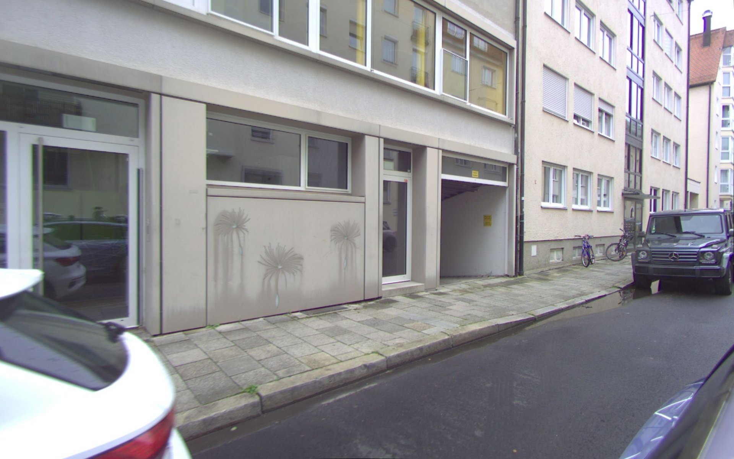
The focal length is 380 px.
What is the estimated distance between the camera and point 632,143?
54.5 ft

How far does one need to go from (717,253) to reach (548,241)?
380 cm

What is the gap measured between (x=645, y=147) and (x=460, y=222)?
12.6m

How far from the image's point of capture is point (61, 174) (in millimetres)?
11979

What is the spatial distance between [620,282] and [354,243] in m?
7.43

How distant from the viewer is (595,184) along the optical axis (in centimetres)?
1378

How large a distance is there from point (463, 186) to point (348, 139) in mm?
4259

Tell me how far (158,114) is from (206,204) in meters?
1.17

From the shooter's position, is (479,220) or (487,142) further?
(479,220)

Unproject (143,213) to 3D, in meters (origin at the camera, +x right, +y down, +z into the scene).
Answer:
(-2.70, -0.14, 4.70)

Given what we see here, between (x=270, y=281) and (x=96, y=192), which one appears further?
(x=96, y=192)

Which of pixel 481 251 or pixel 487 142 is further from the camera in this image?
pixel 481 251

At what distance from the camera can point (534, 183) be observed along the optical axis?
1077cm

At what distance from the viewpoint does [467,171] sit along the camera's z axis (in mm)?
8805

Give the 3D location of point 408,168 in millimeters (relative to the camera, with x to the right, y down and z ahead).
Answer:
(977, -1134, 7966)

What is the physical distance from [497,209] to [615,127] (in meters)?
8.74

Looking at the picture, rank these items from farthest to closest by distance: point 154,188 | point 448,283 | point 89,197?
point 448,283
point 89,197
point 154,188

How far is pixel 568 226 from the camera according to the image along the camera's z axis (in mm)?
12341

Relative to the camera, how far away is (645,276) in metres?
9.48

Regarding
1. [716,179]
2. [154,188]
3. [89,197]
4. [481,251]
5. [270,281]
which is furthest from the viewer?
[716,179]

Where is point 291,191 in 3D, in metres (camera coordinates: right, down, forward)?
(-1.07, -0.50, 5.77)

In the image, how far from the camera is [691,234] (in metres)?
9.49

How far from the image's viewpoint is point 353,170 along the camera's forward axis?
6.94 m
